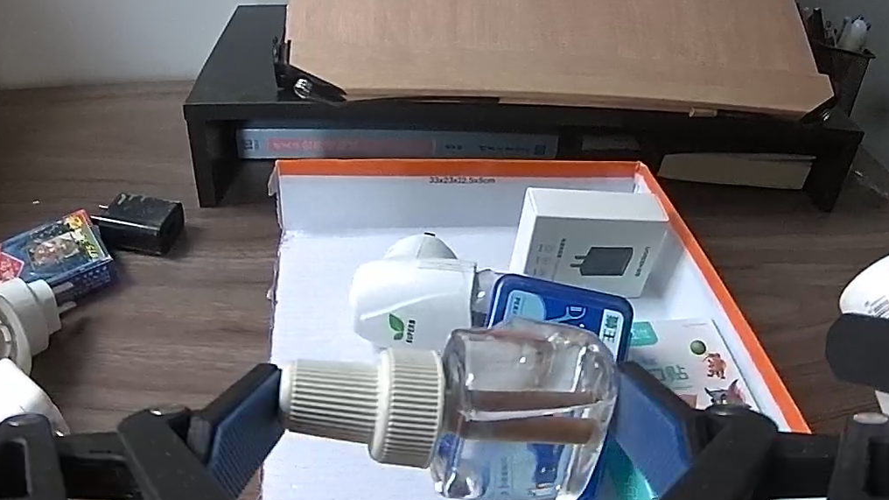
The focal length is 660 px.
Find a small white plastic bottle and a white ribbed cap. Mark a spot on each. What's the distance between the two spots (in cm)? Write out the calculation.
Small white plastic bottle: pixel (507, 417), depth ≈ 12.9 cm
White ribbed cap: pixel (386, 404), depth ≈ 13.0 cm
Difference in the image plane ≈ 2.5 cm
Depth difference = 13.0 − 12.9 = 0.1 cm
Straight-line distance = √(difference in the image plane² + depth difference²) = √(2.5² + 0.1²) = 2.5 cm
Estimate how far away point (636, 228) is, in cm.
34.1
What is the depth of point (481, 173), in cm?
39.3
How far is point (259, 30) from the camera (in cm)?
47.2
